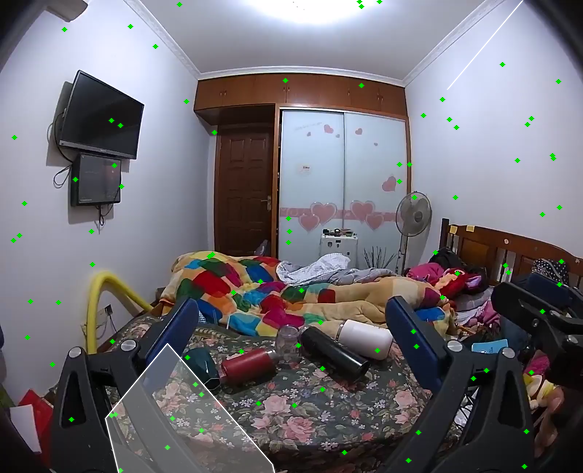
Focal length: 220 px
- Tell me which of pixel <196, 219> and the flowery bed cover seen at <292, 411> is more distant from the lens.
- Pixel <196, 219>.
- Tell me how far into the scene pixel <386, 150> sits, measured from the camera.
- Approximately 2.25 m.
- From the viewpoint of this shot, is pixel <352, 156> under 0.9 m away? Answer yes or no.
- No.
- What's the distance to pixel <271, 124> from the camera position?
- Approximately 2.81 m.
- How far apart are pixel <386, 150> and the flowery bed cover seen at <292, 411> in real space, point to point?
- Approximately 2.55 m.
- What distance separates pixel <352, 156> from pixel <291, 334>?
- Approximately 2.20 m.
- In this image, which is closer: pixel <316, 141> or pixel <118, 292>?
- Pixel <118, 292>.
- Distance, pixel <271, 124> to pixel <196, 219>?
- Approximately 1.61 m.
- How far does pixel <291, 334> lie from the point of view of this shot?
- Approximately 0.49 m.
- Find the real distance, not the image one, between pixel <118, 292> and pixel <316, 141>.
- Approximately 2.31 m.
